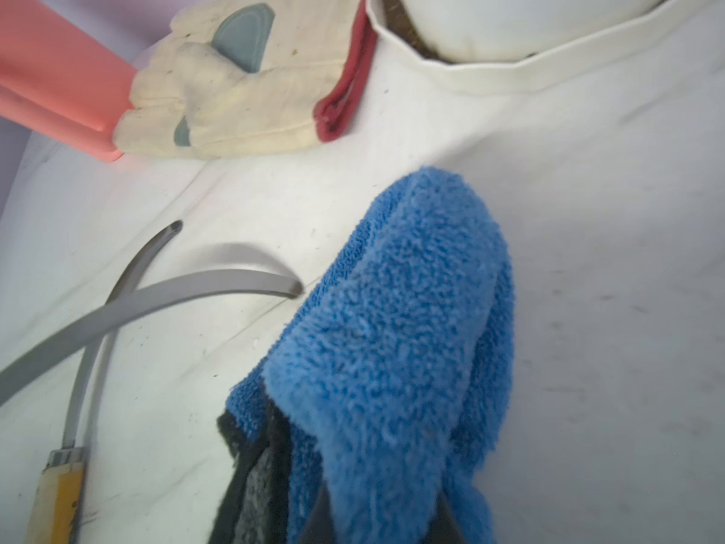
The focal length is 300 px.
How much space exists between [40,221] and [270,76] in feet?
1.286

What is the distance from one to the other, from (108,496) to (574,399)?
268mm

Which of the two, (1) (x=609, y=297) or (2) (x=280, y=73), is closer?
(1) (x=609, y=297)

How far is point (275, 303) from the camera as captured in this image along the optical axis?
0.548 ft

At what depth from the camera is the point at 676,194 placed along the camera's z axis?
0.092 metres

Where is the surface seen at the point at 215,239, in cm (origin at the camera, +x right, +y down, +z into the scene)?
(-9.7, -2.0, 20.6)

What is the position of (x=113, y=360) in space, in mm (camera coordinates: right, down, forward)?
(-183, 60, 235)

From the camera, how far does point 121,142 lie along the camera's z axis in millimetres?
268

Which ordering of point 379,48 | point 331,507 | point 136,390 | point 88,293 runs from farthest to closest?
point 88,293 → point 136,390 → point 379,48 → point 331,507

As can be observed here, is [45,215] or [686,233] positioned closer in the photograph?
[686,233]

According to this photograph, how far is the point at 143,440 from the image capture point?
0.196m

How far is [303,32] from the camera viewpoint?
19.0 cm

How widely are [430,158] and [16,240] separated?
55.8 centimetres

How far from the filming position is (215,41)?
0.774 ft

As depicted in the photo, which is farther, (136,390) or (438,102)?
(136,390)

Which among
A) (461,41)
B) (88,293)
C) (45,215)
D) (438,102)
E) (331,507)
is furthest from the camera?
(45,215)

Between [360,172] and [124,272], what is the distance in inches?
8.04

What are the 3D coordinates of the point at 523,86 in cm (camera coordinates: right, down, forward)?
(6.6, -7.0, 11.9)

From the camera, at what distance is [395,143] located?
0.492ft

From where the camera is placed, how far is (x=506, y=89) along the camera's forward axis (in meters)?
0.123

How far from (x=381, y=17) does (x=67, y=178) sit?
0.424m

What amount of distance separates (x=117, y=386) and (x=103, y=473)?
1.95 inches

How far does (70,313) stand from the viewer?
0.289 meters
